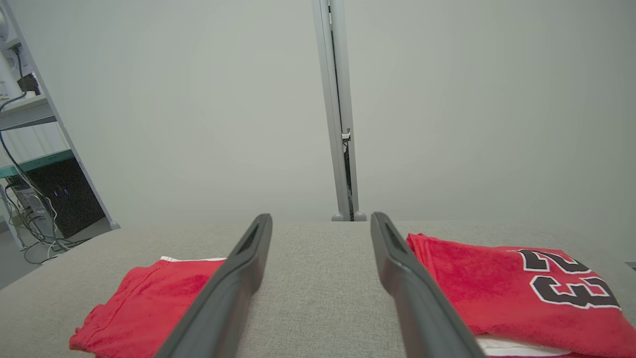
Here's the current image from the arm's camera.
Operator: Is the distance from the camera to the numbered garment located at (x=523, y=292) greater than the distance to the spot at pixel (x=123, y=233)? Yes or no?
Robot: No.
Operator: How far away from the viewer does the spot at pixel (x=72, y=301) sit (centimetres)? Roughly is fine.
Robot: 36
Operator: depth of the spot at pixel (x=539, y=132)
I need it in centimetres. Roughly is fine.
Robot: 59
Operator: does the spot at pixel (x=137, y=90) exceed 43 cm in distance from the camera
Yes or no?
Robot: Yes.
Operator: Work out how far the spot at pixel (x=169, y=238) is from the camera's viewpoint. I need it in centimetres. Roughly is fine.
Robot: 52
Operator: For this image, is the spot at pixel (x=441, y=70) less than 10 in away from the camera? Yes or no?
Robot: No.
